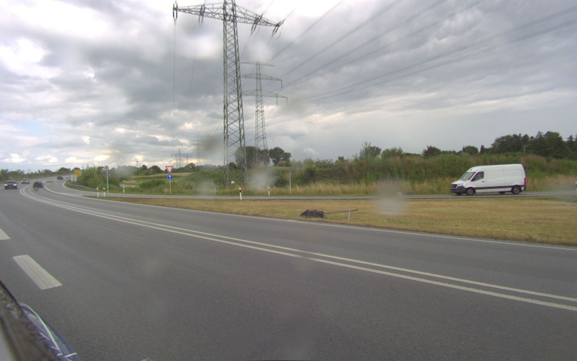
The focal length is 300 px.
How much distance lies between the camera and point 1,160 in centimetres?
257

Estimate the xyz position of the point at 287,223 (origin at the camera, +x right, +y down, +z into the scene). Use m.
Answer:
(0.11, 1.61, 11.16)

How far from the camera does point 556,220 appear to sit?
10.9m

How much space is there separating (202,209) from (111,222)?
6.94m

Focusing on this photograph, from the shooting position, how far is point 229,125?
42.9 m

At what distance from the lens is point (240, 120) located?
45344mm

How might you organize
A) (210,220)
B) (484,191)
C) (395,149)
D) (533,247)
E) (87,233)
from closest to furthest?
(533,247)
(87,233)
(210,220)
(484,191)
(395,149)

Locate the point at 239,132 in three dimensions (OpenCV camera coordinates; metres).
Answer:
(-6.84, -6.98, 45.90)

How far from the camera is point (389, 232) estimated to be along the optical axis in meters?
9.06

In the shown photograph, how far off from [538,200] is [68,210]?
30.4m

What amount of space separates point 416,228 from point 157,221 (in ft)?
32.3

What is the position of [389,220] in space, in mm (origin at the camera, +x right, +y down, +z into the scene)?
(4213, 1610, 12043)

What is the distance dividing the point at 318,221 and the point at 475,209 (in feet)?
31.2

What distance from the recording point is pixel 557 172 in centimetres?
3751

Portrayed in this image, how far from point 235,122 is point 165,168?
11.4 meters

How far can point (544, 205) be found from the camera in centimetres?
1715

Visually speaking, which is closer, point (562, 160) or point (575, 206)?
point (575, 206)

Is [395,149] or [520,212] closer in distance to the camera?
[520,212]

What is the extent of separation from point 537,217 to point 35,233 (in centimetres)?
1825

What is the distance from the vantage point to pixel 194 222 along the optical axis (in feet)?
39.5

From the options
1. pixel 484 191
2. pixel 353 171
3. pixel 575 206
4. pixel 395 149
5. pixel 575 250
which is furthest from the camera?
pixel 395 149

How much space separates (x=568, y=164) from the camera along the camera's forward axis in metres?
38.9

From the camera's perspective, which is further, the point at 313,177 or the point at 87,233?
the point at 313,177
